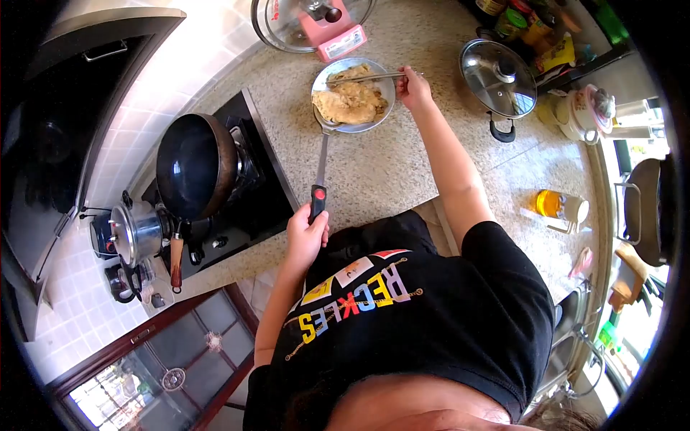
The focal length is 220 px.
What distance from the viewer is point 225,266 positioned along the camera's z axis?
0.677m

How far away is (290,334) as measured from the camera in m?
0.223

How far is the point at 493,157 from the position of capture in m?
0.453

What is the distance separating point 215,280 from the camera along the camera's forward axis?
27.27 inches

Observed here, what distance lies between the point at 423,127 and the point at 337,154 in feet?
0.753

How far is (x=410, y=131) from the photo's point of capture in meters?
0.496

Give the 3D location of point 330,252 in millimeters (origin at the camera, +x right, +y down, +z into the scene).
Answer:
(-13, 78, 408)

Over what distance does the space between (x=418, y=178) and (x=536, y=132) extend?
1.338ft

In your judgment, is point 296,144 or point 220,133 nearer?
point 220,133

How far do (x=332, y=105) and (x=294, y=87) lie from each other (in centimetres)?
16.7

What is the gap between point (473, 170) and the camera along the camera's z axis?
0.326 meters

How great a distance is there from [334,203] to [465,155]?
0.334m

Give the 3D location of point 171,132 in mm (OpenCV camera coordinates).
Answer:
(-493, -233, 489)

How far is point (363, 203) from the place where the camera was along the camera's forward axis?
1.809 feet

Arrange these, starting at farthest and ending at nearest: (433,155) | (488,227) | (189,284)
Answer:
(189,284) > (433,155) > (488,227)

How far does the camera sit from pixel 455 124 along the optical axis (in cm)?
46.0

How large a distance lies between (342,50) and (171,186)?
0.610 meters

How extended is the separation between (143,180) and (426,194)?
125.3 cm

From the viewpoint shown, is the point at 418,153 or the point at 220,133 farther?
the point at 418,153

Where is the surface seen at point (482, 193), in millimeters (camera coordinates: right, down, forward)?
(242, -28, 311)

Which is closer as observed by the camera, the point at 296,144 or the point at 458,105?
the point at 458,105

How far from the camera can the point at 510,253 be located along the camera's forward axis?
0.647 feet

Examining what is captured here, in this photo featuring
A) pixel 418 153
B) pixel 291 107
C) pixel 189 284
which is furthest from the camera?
pixel 189 284
